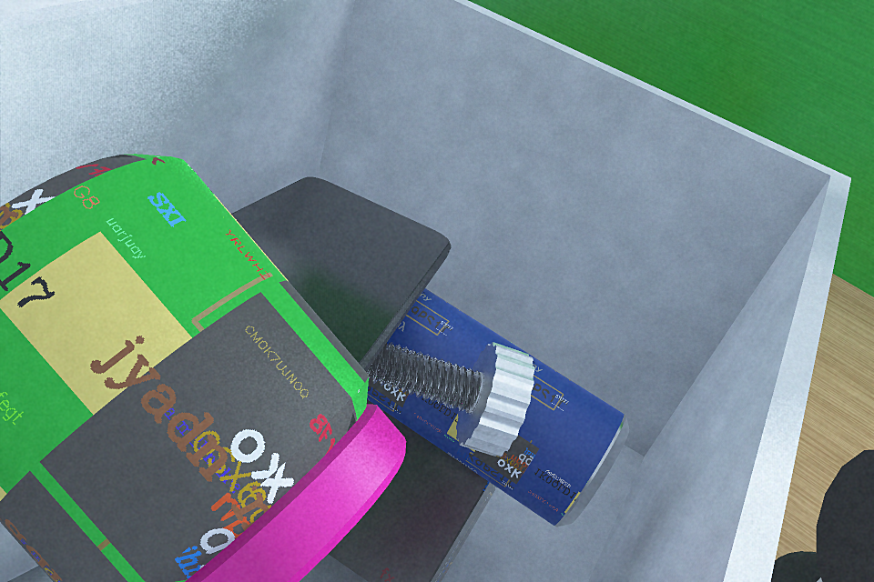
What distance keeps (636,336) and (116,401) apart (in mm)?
378

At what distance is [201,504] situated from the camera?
0.15 metres

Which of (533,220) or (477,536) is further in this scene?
(533,220)

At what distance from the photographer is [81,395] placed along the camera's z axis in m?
0.15

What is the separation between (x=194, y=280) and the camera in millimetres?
163

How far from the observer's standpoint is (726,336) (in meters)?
0.44

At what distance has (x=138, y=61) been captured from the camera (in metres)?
0.34

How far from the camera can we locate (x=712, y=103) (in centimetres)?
82.3

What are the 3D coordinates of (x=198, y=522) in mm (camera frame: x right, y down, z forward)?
(-46, 44, 151)

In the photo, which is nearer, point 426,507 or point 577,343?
point 426,507

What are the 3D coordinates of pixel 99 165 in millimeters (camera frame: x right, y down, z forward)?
(-71, -26, 167)

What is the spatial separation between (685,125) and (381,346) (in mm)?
238

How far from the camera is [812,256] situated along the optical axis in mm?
313

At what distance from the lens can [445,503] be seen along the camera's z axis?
0.34 metres

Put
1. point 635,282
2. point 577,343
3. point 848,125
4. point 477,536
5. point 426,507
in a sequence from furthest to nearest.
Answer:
point 848,125 > point 577,343 > point 635,282 > point 477,536 > point 426,507

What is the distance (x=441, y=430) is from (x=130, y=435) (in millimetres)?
175

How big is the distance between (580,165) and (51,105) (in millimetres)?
271

